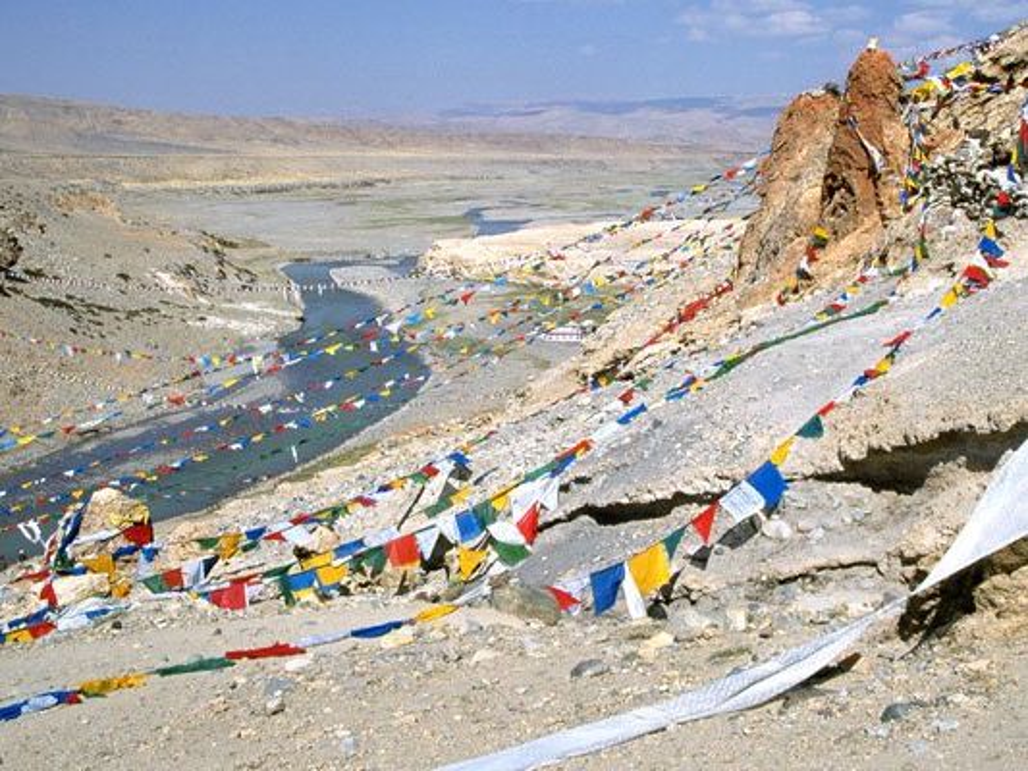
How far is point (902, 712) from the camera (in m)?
5.641
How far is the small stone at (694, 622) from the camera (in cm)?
805.5
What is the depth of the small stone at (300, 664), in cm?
892.2
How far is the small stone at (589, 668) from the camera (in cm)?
739.3
